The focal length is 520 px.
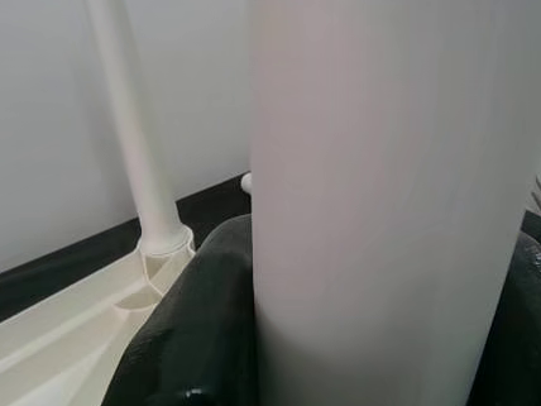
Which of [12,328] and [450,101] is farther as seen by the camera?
[12,328]

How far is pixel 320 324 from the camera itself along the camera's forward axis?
6.0cm

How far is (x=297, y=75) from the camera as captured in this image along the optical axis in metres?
0.054

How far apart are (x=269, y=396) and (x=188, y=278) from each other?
2.0 centimetres

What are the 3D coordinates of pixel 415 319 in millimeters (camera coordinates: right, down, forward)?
(16, 13, 57)

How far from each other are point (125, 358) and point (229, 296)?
1.4 cm

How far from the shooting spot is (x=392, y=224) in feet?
0.175

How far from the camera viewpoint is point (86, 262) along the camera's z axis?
0.582m

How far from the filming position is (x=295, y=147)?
56mm

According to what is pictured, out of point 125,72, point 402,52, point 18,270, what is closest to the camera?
point 402,52

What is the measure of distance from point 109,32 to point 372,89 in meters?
0.362

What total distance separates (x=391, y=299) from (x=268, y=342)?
1.9 cm

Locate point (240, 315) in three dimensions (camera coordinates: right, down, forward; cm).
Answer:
(-0.4, 1.4, 6.5)

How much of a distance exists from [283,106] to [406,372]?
1.35 inches

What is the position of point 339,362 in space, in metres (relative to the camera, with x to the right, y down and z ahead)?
(0.008, 0.019, 0.061)

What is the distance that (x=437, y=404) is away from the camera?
0.064 metres

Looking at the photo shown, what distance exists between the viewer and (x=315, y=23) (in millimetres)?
52

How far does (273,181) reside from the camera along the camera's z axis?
5.9cm

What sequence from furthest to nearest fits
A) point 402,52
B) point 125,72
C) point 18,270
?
point 18,270
point 125,72
point 402,52

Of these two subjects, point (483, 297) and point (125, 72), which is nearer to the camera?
point (483, 297)

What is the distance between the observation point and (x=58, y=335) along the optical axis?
474mm

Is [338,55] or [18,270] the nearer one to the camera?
[338,55]

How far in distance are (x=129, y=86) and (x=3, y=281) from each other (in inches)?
11.99
